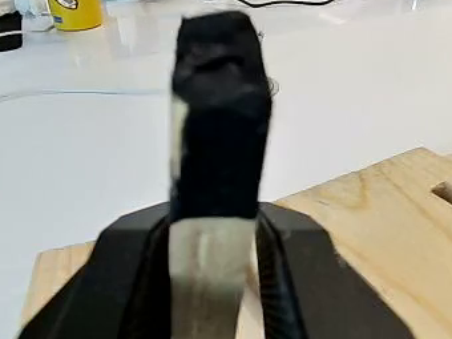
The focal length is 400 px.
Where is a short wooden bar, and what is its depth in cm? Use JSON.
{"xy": [209, 293], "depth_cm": 7.6}
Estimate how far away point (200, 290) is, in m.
0.07
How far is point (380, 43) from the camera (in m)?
0.47
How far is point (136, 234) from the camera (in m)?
0.08
